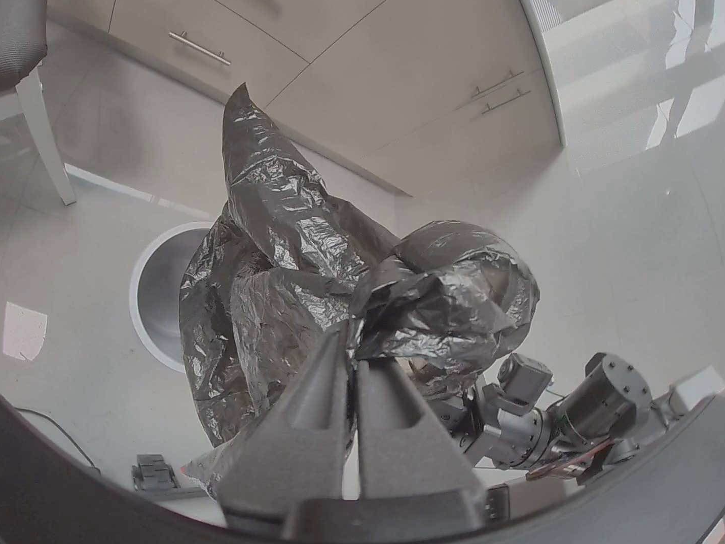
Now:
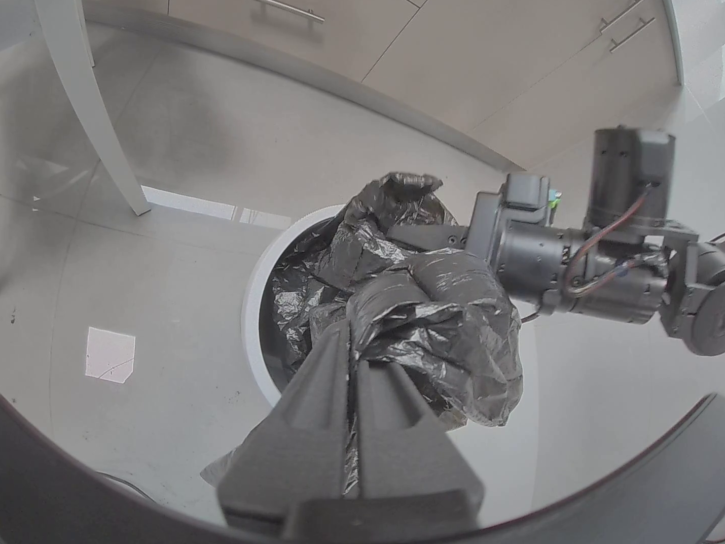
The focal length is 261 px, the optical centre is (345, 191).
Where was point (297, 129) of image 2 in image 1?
[203, 143]
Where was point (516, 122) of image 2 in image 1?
[398, 158]
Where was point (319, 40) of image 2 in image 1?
[228, 75]
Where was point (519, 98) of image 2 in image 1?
[399, 140]
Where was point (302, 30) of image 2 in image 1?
[215, 66]
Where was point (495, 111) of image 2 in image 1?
[378, 148]
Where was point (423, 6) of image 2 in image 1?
[313, 63]
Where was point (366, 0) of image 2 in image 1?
[267, 52]
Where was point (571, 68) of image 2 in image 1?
[446, 123]
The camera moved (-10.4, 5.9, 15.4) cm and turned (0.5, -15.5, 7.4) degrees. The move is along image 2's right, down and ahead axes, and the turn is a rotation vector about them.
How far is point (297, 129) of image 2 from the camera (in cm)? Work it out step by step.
Same point in image 1: (203, 143)
Lens distortion: too large to triangulate
Estimated depth ~ 59.5 cm
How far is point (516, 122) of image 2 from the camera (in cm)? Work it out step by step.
Same point in image 1: (398, 158)
Lens distortion: too large to triangulate
Estimated depth ~ 68.5 cm
